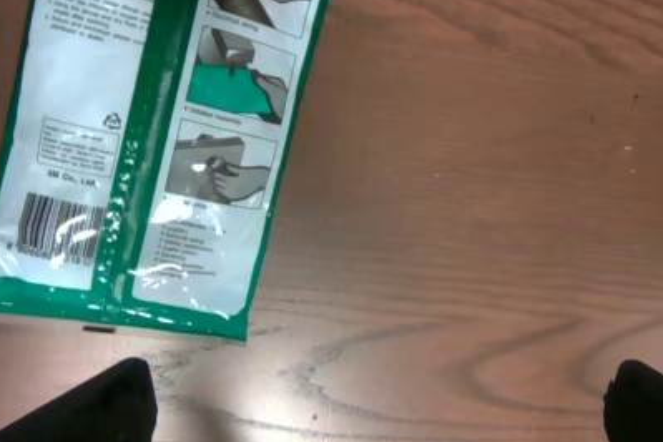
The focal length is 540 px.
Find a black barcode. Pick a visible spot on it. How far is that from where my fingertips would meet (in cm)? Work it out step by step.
Where the fingertips would meet: at (371, 389), depth ≈ 9.5 cm
Black barcode: at (60, 225), depth ≈ 26.5 cm
Forward = object depth - fingertip depth = 26.5 - 9.5 = 17.0 cm
Right of the fingertips ≈ -15.5 cm
Down from the fingertips ≈ -2.1 cm
Straight-line distance = sqrt(forward^2 + right^2 + down^2) = sqrt(17.0^2 + (-15.5)^2 + (-2.1)^2) = 23.1 cm
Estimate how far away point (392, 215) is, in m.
0.334
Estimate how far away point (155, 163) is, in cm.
27.1
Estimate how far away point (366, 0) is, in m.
0.302
